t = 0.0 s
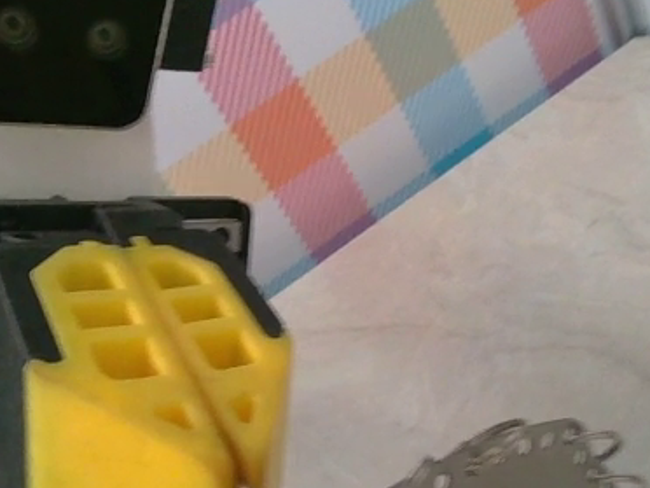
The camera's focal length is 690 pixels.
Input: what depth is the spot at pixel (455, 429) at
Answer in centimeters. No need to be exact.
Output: 46 cm
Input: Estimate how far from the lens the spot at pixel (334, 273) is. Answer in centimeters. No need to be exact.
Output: 71 cm
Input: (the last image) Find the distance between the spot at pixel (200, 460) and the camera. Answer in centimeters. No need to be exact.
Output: 10 cm
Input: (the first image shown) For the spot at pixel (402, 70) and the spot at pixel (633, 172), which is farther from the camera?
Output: The spot at pixel (402, 70)
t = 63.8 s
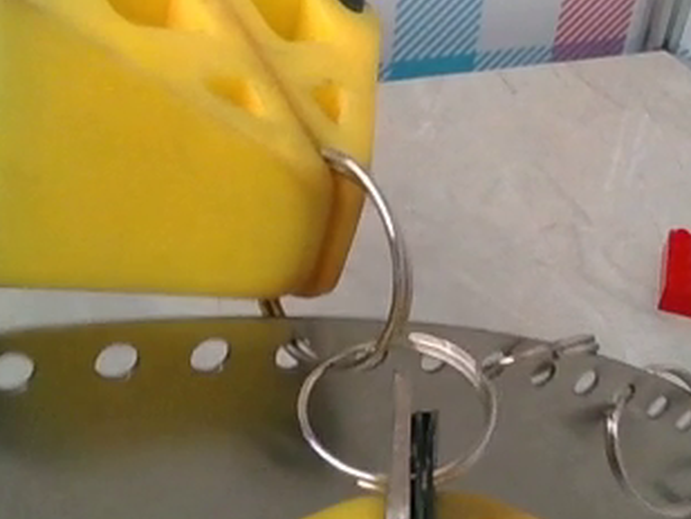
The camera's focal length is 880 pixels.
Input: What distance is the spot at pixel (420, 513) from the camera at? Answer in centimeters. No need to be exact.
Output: 8 cm
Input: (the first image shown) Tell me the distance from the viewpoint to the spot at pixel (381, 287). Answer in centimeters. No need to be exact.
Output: 64 cm
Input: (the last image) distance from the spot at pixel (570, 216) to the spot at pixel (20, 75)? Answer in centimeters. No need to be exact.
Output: 56 cm
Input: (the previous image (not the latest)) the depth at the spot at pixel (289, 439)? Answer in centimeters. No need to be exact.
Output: 53 cm
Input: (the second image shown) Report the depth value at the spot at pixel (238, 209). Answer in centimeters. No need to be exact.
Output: 9 cm
